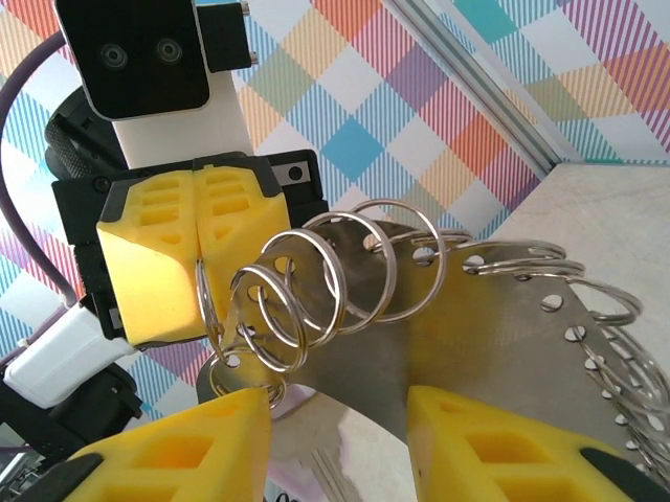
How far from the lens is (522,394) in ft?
0.335

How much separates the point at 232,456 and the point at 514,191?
2.853 ft

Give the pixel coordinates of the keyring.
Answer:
[578, 269]

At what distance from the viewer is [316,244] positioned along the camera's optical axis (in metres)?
0.082

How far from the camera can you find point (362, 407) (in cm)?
9.8

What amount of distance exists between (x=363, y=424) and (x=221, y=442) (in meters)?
0.672

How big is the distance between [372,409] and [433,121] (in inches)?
29.83

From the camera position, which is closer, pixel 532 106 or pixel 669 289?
pixel 669 289

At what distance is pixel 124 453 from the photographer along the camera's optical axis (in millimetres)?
65

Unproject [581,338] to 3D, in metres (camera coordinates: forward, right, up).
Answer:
(0.101, 0.063, -0.021)

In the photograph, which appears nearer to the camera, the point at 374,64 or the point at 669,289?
the point at 669,289

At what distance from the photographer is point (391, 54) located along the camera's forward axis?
2.424ft

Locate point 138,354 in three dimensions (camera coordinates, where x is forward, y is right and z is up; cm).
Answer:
(81.0, -37.9, -20.1)

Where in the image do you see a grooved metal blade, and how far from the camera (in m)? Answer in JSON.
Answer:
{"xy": [356, 361], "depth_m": 0.095}

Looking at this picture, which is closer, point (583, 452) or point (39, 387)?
point (583, 452)

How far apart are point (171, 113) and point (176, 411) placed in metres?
0.835

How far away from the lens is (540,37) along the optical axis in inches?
22.04

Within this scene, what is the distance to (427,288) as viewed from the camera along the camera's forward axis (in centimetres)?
9.2

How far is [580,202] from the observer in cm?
63.3
